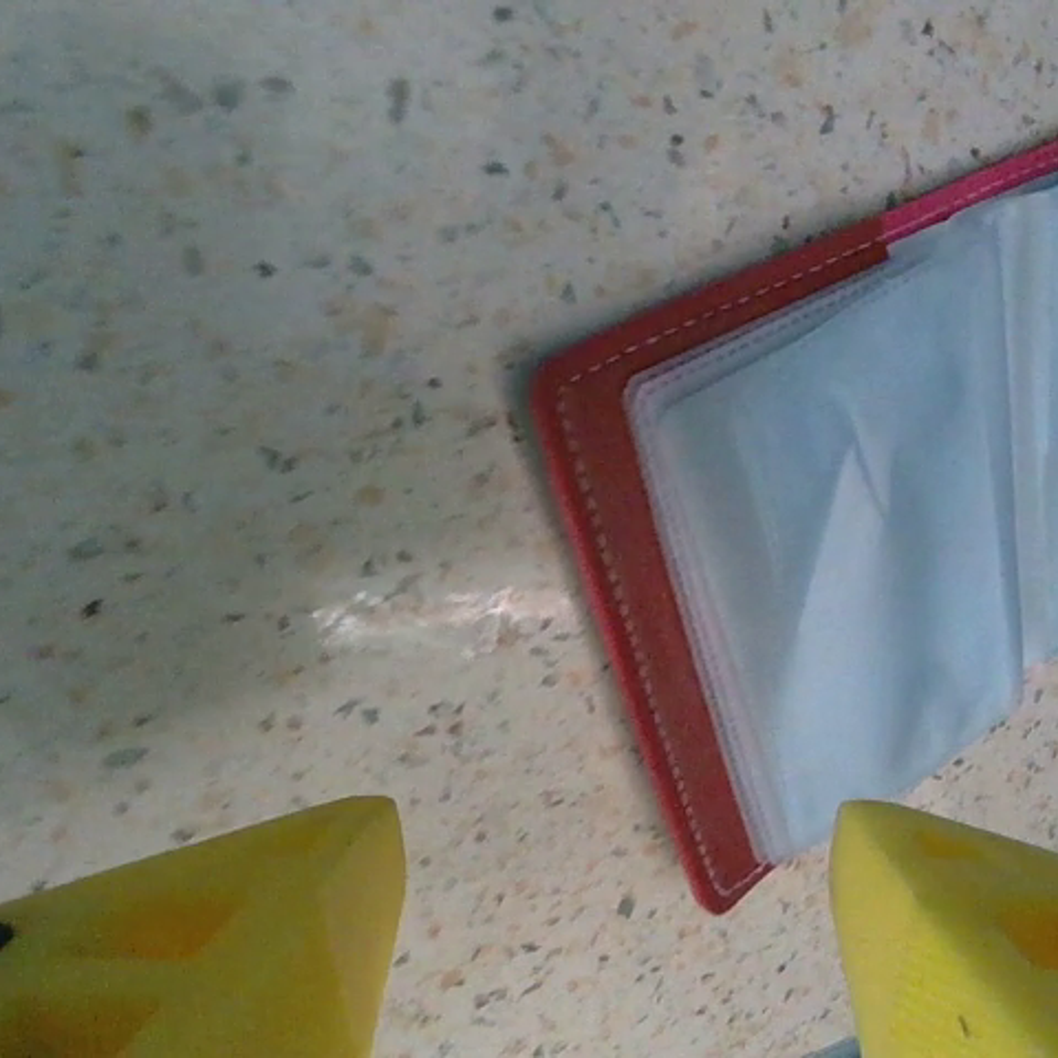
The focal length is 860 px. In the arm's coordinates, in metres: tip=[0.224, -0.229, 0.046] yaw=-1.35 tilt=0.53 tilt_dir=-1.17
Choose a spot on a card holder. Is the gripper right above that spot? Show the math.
Card holder: at (957, 463)
Spot straight below the gripper: (490, 683)
Offset right in the picture ~ 0.077 m
Offset up in the picture ~ 0.025 m
Picture right, in the arm's axes = (cos(yaw), sin(yaw)) = (cos(-1.35), sin(-1.35)) = (0.219, -0.976)
Picture up, in the arm's axes = (-sin(yaw), cos(yaw)) = (0.976, 0.219)
Move = offset right * picture right + offset up * picture up = 0.077 * (0.219, -0.976) + 0.025 * (0.976, 0.219) = (0.041, -0.070) m
Target = tip + move = (0.224, -0.229) + (0.041, -0.070) = (0.265, -0.299) m
Distance to move = sqrt(0.041**2 + (-0.070)**2) = 0.081 m
Lined up (within 0.02 m)? 0.081 >= 0.02, so no
